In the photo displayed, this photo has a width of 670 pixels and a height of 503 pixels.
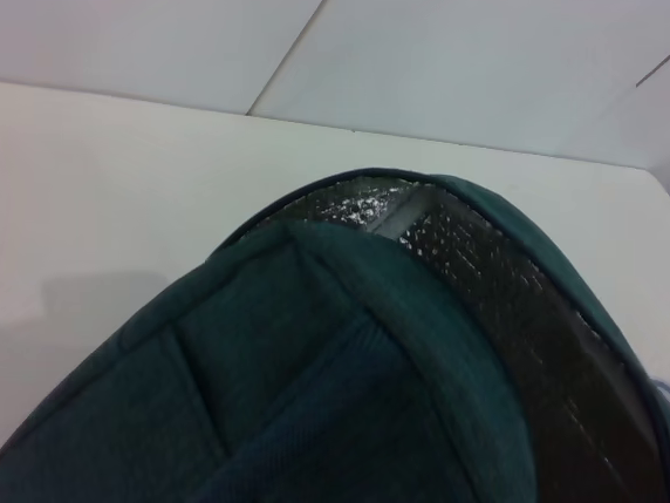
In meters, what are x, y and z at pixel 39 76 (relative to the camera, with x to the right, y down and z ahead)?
(-0.163, -0.096, 0.397)

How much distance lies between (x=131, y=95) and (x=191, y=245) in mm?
108

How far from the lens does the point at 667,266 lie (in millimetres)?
764

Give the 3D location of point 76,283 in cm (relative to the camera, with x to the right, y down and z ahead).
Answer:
(-12.5, 1.5, 34.6)

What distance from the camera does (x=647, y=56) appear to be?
2.039ft

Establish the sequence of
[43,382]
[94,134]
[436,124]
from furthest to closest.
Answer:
1. [436,124]
2. [94,134]
3. [43,382]

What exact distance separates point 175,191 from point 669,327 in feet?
1.65

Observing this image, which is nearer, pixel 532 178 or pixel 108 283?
pixel 108 283

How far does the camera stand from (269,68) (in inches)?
18.07

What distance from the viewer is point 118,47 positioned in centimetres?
40.0

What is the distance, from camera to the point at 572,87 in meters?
0.62

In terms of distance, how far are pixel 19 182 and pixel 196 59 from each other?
13.0cm

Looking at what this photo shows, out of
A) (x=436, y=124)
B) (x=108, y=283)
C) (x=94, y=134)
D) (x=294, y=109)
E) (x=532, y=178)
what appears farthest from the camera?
(x=532, y=178)

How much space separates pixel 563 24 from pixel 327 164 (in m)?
0.20

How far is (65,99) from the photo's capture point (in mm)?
410

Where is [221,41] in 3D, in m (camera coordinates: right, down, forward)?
(-0.067, -0.124, 0.424)

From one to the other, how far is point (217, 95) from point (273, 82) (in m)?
0.04

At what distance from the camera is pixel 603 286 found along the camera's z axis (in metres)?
0.66

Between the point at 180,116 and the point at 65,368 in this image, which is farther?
the point at 180,116

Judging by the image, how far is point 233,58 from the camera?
440mm

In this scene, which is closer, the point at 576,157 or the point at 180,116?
the point at 180,116

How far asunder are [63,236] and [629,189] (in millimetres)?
666

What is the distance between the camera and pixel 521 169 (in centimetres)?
69.8
